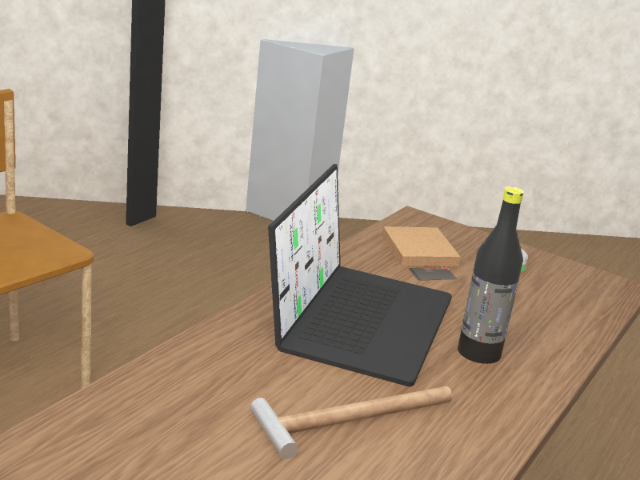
greater camera distance (the bottle @ 494,286, pixel 409,2): Pixel 409,2.
distance to pixel 338,322 minus distance to the hammer @ 338,415: 0.27 meters.
distance from camera to the laptop @ 344,298: 1.65 meters.
pixel 321,298 camera distance: 1.64 meters.
range to the box @ 420,246: 1.88 meters.
the bottle @ 494,286 ↔ pixel 546,155 distance: 2.94 meters.
distance camera to pixel 369,341: 1.52 meters.
